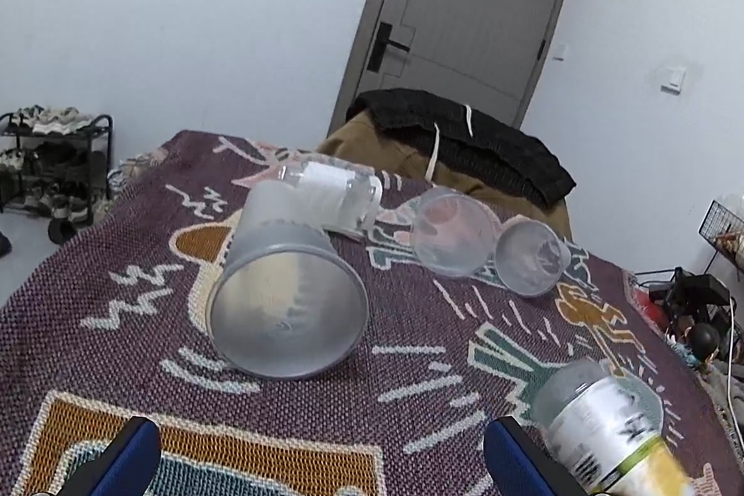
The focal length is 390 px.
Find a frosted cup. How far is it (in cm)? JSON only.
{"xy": [286, 307], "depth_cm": 21.0}
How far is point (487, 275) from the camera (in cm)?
42.3
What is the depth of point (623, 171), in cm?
95.3
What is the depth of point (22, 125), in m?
1.233
